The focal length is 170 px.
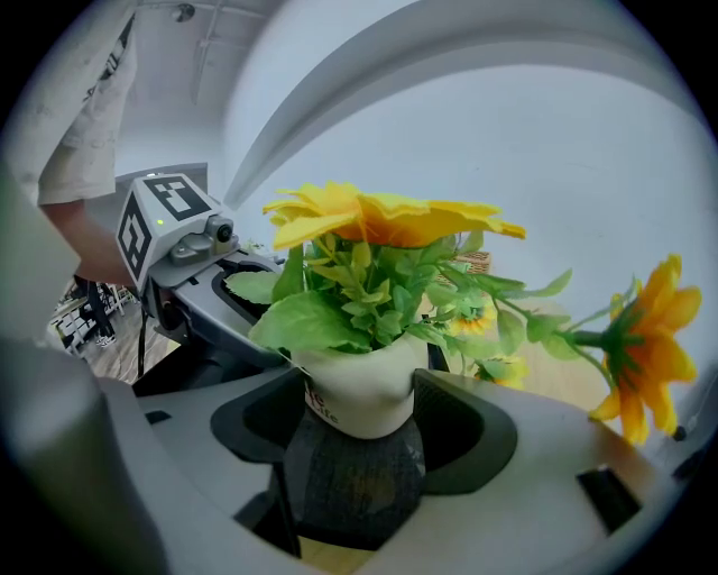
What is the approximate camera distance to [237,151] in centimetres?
98.6

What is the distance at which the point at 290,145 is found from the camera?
0.76 meters

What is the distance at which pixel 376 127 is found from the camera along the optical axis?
0.43 meters

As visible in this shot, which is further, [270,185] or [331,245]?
[270,185]

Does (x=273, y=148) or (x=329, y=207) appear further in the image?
(x=273, y=148)

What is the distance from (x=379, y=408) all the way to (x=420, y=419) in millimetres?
23

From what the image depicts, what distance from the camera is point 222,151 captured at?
57.44 inches

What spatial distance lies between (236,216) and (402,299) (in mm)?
2765

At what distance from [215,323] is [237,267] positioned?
0.08 metres

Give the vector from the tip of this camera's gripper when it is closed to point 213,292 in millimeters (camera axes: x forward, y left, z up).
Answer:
(1, 105, 47)

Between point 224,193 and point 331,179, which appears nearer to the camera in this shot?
point 331,179

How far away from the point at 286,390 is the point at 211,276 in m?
0.12

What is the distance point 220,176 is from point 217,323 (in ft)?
9.34

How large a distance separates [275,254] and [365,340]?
4.356 ft

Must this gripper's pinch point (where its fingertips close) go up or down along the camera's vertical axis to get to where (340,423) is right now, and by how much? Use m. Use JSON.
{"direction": "down", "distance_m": 0.040}

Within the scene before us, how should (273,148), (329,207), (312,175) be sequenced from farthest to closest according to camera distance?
(273,148) → (312,175) → (329,207)

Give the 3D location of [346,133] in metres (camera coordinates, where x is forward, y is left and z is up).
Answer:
(0.514, 0.048, 0.575)

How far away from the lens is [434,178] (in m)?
0.39

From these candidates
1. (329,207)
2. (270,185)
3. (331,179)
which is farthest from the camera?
(270,185)

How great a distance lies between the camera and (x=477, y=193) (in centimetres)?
33.2

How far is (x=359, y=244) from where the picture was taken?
7.6cm

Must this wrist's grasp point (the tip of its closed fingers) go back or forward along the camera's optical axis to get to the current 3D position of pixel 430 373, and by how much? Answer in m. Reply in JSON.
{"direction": "back", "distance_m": 0.029}

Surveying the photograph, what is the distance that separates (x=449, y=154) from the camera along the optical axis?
340 millimetres

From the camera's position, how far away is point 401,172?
44.4cm

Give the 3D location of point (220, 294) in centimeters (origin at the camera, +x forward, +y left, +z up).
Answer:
(10.9, 10.7, -0.8)

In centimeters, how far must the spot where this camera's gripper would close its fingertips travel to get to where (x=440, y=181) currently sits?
48.1

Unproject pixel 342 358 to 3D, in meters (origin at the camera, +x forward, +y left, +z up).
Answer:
(0.083, 0.008, -0.038)
